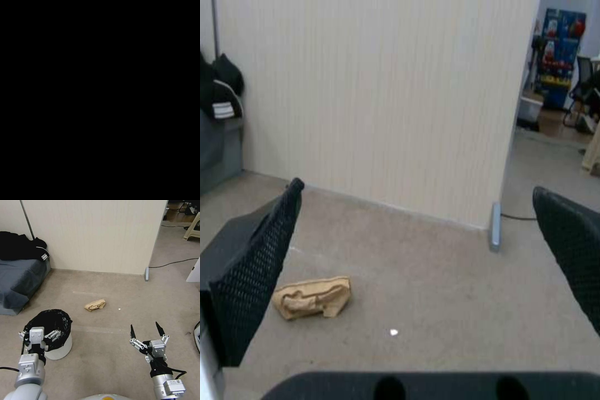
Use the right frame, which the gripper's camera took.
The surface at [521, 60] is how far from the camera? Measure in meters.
Around 1.011 m
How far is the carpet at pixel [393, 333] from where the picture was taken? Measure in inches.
Around 26.8 in
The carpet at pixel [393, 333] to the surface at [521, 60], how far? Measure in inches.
Around 33.6 in
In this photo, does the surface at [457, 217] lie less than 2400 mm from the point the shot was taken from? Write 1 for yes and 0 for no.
1
